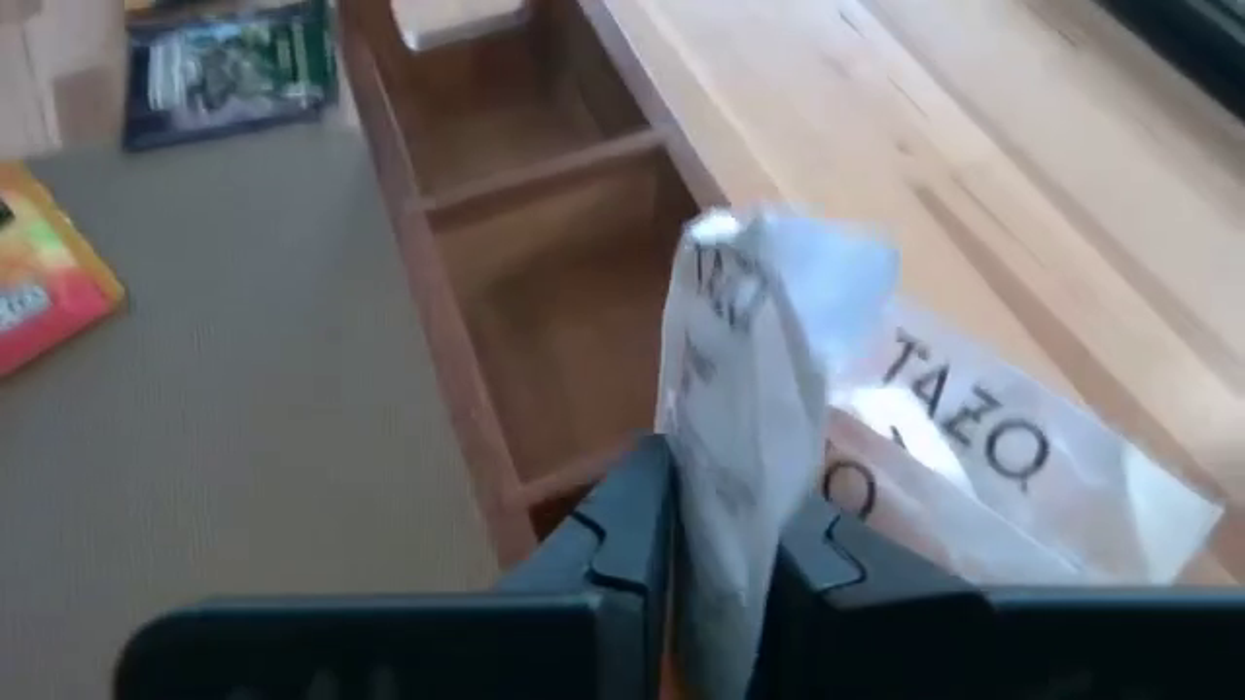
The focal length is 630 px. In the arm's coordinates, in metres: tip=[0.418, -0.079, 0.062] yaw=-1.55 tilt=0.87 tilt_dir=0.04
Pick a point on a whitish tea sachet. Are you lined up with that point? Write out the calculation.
Whitish tea sachet: pixel (736, 389)
Spot straight below the gripper: (695, 459)
Gap right in the image ≈ 0.002 m
Gap up in the image ≈ -0.006 m (measured parallel to the ground, though from here the point appears above the landing spot)
Image right, in the arm's axes = (cos(yaw), sin(yaw)) = (cos(-1.55), sin(-1.55)) = (0.021, -1.000)
Image up, in the arm's axes = (-sin(yaw), cos(yaw)) = (1.000, 0.021)
Move = gap right · image right + gap up · image up = 0.002 · (0.021, -1.000) + (-0.006) · (1.000, 0.021) = (-0.006, -0.002) m
Target = tip + move = (0.418, -0.079) + (-0.006, -0.002) = (0.412, -0.081) m
Distance to move = √((-0.006)² + (-0.002)²) = 0.006 m
Lined up (within 0.02 m)? 0.006 < 0.02, so yes
